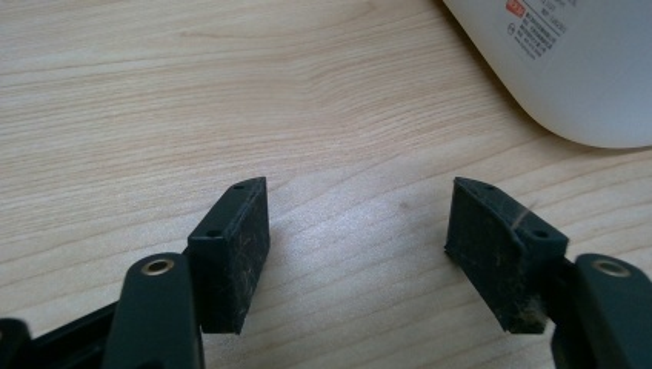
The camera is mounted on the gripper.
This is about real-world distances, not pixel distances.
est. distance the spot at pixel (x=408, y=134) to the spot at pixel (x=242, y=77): 7.5 cm
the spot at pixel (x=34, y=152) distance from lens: 12.4 cm
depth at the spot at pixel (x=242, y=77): 14.4 cm
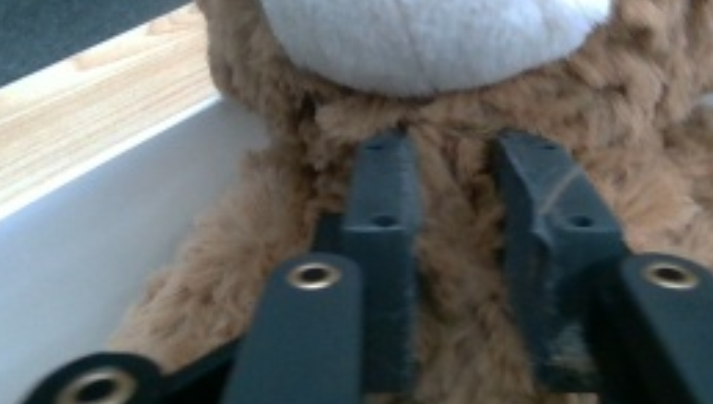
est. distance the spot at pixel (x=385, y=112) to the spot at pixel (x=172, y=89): 26.6 cm
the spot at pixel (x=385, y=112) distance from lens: 10.5 cm
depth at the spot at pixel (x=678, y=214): 10.1 cm
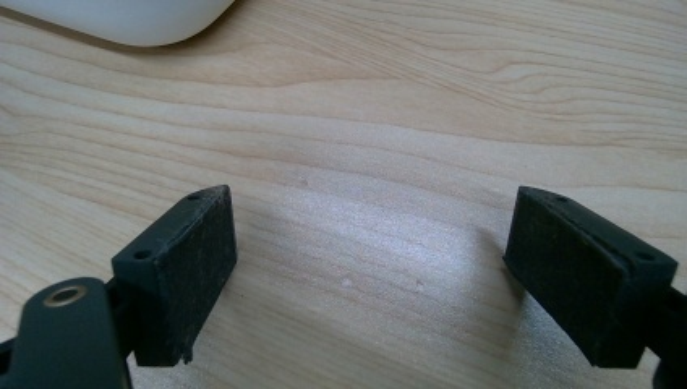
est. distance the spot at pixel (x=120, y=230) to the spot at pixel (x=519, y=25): 17.1 cm
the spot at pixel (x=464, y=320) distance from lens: 9.7 cm
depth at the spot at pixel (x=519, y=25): 14.9 cm
